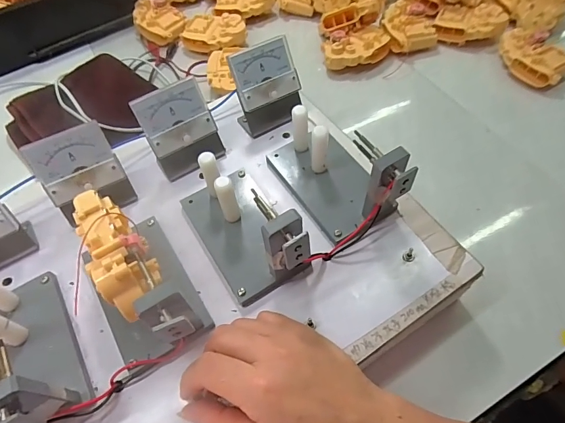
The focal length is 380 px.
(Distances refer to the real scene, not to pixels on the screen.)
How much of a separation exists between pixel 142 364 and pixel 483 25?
0.602 metres

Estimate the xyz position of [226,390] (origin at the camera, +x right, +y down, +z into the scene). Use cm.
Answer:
(-3.4, 10.9, 23.4)

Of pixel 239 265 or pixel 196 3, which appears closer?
pixel 239 265

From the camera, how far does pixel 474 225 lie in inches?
16.57

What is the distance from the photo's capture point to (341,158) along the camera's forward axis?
371mm

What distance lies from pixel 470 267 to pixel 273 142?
0.730 ft

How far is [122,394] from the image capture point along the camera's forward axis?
0.916 ft

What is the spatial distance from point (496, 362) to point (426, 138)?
0.277 metres

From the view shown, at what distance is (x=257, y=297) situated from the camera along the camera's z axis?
310 mm

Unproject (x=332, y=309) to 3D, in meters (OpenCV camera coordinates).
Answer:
(0.040, 0.078, 0.307)

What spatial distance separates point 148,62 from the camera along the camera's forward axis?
1.937ft

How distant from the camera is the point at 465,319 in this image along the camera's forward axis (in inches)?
14.51

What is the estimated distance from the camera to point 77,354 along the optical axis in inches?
11.44

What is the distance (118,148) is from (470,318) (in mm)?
393

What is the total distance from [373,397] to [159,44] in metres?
0.585

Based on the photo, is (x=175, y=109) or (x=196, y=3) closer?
(x=175, y=109)

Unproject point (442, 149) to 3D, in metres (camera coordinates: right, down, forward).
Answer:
(0.203, -0.079, 0.488)

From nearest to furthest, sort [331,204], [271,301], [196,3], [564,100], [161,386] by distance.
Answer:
[161,386] → [271,301] → [331,204] → [564,100] → [196,3]

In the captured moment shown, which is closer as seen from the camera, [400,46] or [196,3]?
[400,46]

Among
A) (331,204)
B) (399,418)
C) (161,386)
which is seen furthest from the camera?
(331,204)

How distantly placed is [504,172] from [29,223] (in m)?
0.507

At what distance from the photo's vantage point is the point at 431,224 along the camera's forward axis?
0.342 metres

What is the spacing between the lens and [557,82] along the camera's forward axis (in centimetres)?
49.7
